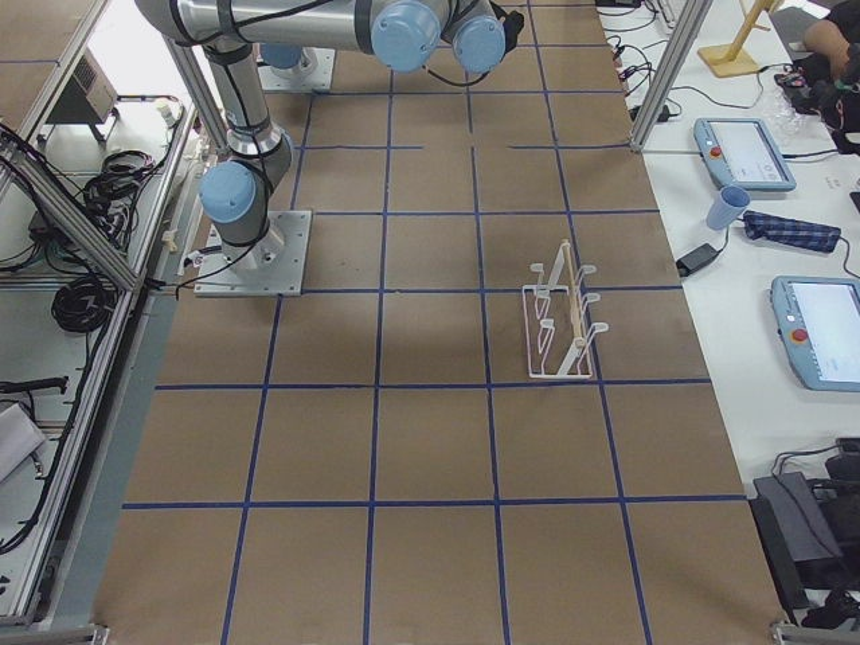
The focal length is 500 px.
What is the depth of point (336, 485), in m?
0.963
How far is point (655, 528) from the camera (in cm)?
91.8
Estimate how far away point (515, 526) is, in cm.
92.5
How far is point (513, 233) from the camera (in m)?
1.267
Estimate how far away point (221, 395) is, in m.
1.054
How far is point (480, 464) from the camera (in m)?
0.981
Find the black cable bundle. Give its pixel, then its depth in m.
(83, 303), 1.997 m
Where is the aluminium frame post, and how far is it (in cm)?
(680, 47), 114.1 cm
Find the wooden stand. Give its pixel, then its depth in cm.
(728, 59), 171.9 cm
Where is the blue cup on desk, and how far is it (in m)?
(728, 202), 1.295 m
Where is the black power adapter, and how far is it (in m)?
(685, 264), 1.281 m
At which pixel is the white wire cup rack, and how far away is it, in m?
(559, 335), 1.116 m
